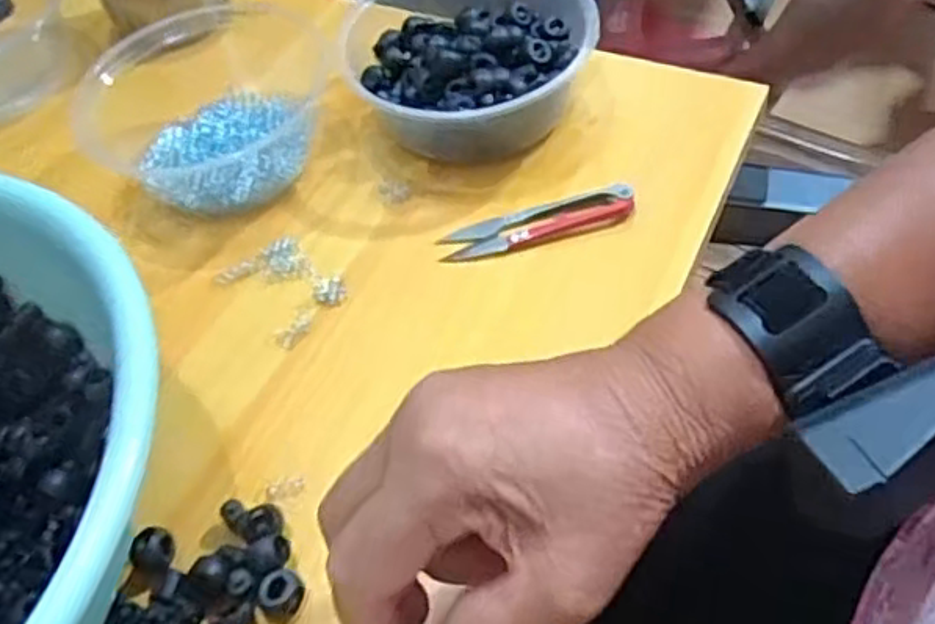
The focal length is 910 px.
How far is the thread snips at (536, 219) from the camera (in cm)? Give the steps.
Edge pixels: (437, 244), (633, 191)
True span ≈ 10.5 cm
Span in the image = sqrt((633 - 437)^2 + (244 - 191)^2) = 203 px
Depth = focal length * true span / span in the image = 910 * 10.5 / 203 = 47.1 cm
